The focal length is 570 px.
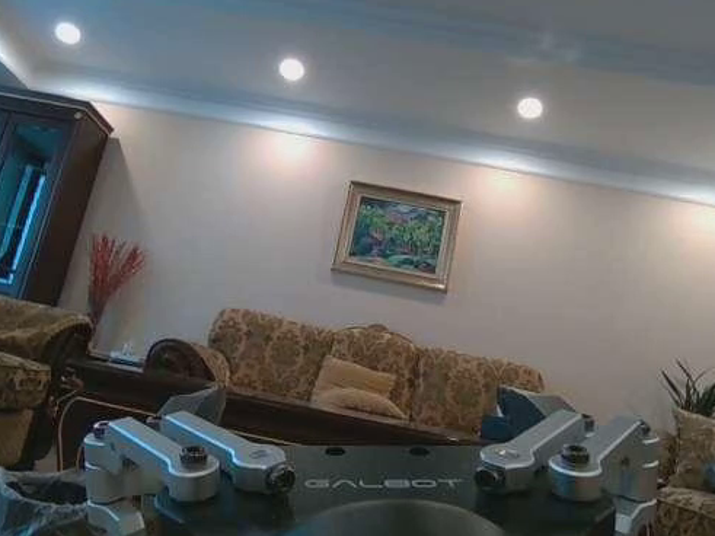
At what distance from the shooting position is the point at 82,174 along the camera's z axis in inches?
150.73

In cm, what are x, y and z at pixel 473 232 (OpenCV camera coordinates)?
(79.8, -24.6, 396.5)

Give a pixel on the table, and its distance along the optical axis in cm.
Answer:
[293, 415], 158.4 cm

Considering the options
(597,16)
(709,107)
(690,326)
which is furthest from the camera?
(690,326)

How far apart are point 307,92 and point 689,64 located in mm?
2303

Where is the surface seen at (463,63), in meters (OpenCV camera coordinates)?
(0.620, -1.200, 3.354)

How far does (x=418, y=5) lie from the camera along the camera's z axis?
3.07 m

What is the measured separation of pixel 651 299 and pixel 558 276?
24.84 inches

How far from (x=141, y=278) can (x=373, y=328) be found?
161.8 centimetres

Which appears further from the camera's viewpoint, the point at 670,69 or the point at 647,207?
the point at 647,207

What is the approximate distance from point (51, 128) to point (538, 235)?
3.34m

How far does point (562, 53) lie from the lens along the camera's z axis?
3113 mm

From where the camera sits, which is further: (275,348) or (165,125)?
(165,125)

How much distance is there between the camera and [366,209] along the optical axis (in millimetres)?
3985

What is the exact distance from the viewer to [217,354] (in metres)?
3.34

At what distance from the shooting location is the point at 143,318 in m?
3.78

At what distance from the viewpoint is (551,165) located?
13.349 ft

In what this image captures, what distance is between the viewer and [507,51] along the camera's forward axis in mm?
3124

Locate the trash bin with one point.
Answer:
[29,532]
